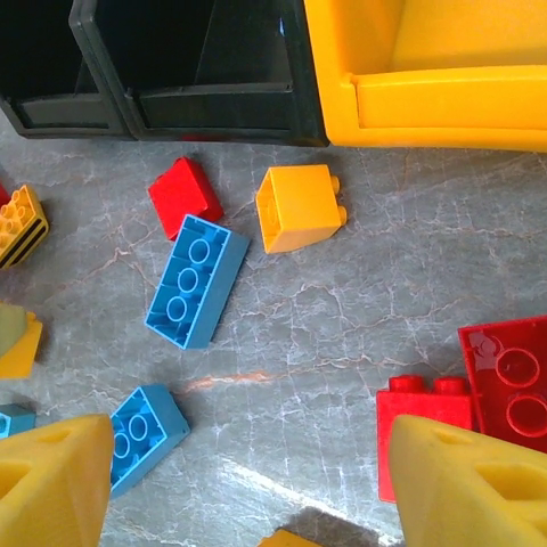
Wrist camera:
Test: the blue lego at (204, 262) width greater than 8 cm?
No

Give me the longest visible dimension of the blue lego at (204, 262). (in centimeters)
6.4 cm, roughly.

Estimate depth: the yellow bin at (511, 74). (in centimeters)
Roughly 14.3 cm.

